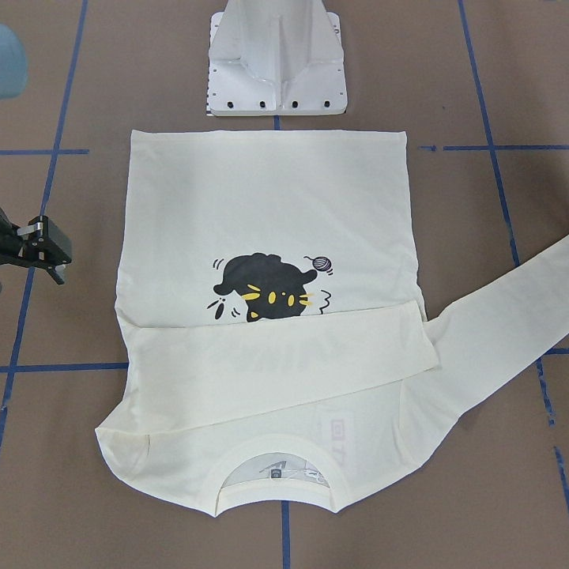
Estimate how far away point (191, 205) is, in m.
0.942
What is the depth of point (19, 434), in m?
0.774
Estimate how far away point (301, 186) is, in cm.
96.2
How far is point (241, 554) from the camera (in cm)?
72.3
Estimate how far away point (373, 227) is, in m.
0.934
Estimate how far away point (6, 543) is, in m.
0.718
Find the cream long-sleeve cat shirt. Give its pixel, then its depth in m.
(278, 335), 0.841 m
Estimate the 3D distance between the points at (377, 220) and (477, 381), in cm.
31.7
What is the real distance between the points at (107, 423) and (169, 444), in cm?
9.0
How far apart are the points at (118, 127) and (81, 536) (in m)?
0.691
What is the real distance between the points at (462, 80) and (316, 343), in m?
0.632
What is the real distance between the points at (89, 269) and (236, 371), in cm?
29.9
